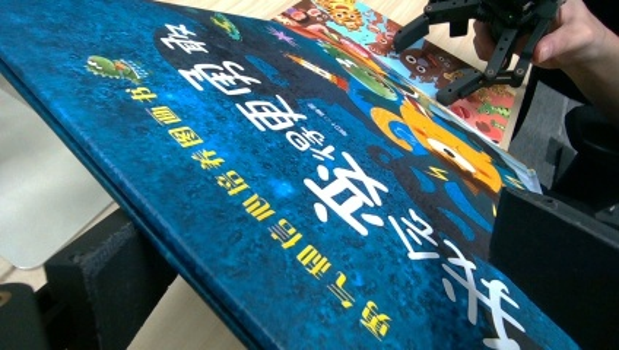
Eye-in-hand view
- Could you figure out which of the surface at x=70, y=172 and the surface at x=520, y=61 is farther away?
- The surface at x=520, y=61, by depth.
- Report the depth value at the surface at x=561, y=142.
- Somewhere near 1458 millimeters.
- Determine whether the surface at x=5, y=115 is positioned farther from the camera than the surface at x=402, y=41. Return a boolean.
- False
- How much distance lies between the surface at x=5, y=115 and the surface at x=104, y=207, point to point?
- My estimate is 111 millimeters.
